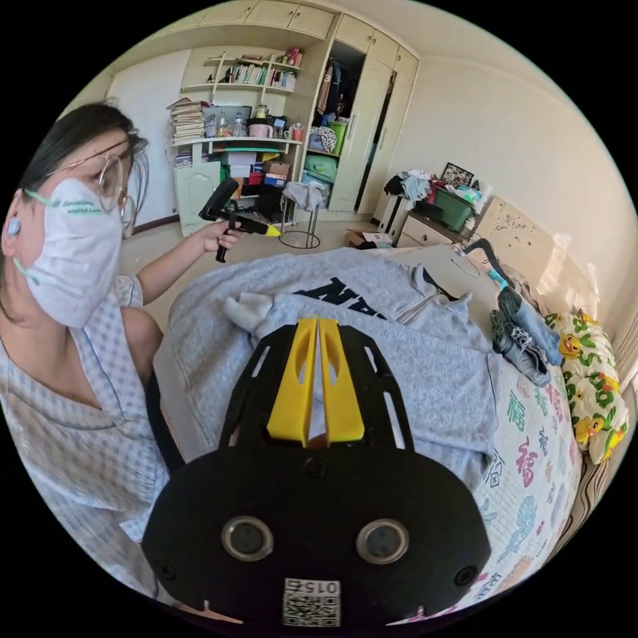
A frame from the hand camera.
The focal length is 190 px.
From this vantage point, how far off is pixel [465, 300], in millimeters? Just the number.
485
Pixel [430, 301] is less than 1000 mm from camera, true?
Yep
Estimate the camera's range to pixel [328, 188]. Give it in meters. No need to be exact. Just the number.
2.14
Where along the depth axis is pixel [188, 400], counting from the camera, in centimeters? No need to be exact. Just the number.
21
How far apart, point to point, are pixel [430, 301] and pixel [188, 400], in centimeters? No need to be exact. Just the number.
64
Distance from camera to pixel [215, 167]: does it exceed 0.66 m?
Yep
